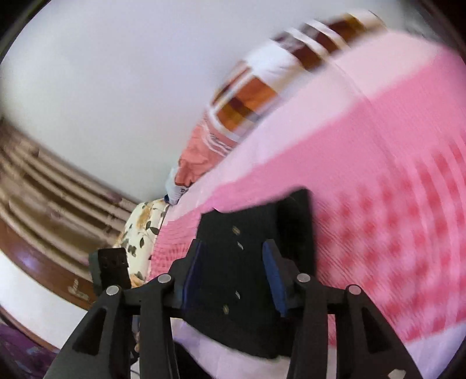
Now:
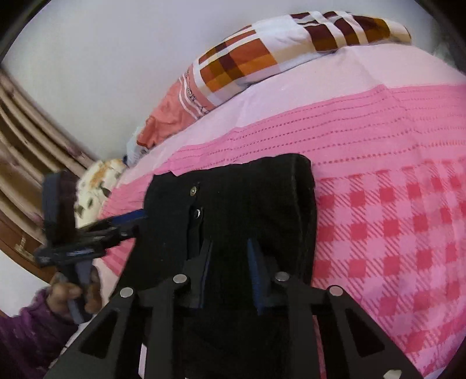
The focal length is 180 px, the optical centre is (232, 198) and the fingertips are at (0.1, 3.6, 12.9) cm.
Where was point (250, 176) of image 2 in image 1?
[274, 207]
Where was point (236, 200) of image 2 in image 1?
[265, 228]
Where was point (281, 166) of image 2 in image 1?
[291, 200]
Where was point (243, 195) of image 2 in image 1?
[269, 224]
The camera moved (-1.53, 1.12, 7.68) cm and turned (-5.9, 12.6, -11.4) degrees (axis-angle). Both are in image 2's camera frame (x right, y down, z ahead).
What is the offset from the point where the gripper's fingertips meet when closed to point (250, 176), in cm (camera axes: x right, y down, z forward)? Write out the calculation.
Same point in image 1: (274, 207)
Lens distortion: too large to triangulate
Estimated depth ≈ 14.2 cm
Right of the camera = (x − centre x) × depth ÷ focal length = (250 − 232) × 14.2 ÷ 180 = 1.4 cm
Down from the camera = (y − centre y) × depth ÷ focal length = (176 − 198) × 14.2 ÷ 180 = -1.7 cm
Offset = (right, down, depth) − fingertips = (1.4, -1.7, 14.2) − (0.1, 3.6, 12.9) = (1.3, -5.3, 1.3) cm
If I closed now, would that point be between the fingertips? no
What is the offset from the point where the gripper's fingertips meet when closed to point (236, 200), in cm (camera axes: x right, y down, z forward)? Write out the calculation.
Same point in image 1: (265, 228)
Lens distortion: too large to triangulate
Estimated depth ≈ 14.0 cm
Right of the camera = (x − centre x) × depth ÷ focal length = (236 − 232) × 14.0 ÷ 180 = 0.3 cm
Down from the camera = (y − centre y) × depth ÷ focal length = (200 − 198) × 14.0 ÷ 180 = 0.2 cm
Offset = (right, down, depth) − fingertips = (0.3, 0.2, 14.0) − (0.1, 3.6, 12.9) = (0.2, -3.4, 1.1) cm
If I closed now, would that point be between the fingertips? no
